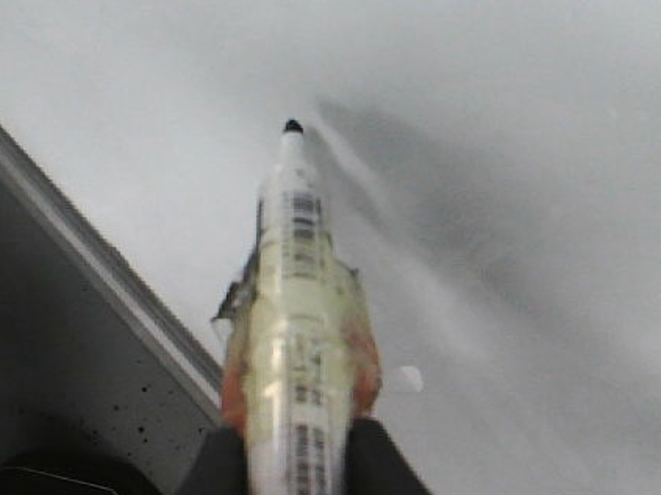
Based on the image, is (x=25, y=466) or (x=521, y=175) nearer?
(x=521, y=175)

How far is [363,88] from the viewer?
0.548 ft

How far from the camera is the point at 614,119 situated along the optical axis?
137 millimetres

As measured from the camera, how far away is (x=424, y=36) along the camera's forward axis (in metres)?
0.153

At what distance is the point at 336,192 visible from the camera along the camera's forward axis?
0.184 m

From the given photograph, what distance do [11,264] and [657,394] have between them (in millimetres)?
1140

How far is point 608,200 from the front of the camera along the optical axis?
0.470 feet

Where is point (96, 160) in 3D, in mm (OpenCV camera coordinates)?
(-74, -28, 241)

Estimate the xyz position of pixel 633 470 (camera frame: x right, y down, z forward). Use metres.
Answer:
(0.064, 0.047, 0.165)

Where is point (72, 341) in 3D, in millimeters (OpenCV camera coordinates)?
(-383, 139, 1120)

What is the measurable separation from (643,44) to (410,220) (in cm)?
6.2

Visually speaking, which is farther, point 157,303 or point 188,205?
point 157,303

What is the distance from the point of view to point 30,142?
0.262 m

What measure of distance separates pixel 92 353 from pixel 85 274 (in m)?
0.902

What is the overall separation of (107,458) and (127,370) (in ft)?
0.415

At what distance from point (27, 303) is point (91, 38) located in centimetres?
100.8

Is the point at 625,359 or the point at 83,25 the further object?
the point at 83,25

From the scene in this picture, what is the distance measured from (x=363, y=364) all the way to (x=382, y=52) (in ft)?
0.229

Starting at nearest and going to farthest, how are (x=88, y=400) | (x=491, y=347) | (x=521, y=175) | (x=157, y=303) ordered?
(x=521, y=175), (x=491, y=347), (x=157, y=303), (x=88, y=400)

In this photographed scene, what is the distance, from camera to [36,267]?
1149 millimetres

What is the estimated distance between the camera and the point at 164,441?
1081 mm

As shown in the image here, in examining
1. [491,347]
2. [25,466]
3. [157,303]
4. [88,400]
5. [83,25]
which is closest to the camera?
[491,347]

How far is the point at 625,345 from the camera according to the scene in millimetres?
153
